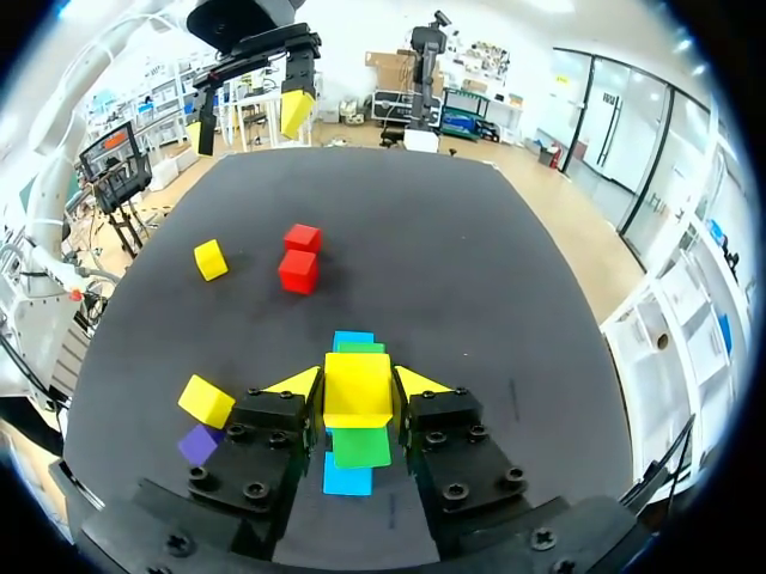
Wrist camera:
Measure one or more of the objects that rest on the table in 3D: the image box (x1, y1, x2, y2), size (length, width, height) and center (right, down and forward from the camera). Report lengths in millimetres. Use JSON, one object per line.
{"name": "red cube", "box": [278, 250, 318, 295], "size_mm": [32, 30, 30], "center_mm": [-82, -12, 243]}

